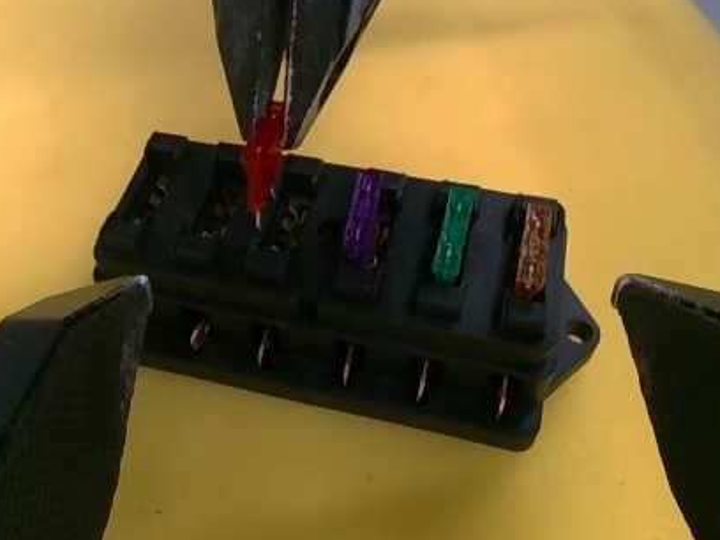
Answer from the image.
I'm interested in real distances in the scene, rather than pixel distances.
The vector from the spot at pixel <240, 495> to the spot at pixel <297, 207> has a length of 0.060 meters.
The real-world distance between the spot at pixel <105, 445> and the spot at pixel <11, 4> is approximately 0.201 meters.
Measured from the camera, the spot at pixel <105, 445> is 0.082 meters away.
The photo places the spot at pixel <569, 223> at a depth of 0.178 meters.
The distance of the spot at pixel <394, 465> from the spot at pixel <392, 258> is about 0.042 meters.
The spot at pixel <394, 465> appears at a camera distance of 0.144 meters.
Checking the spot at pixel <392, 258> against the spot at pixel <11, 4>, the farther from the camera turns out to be the spot at pixel <11, 4>.
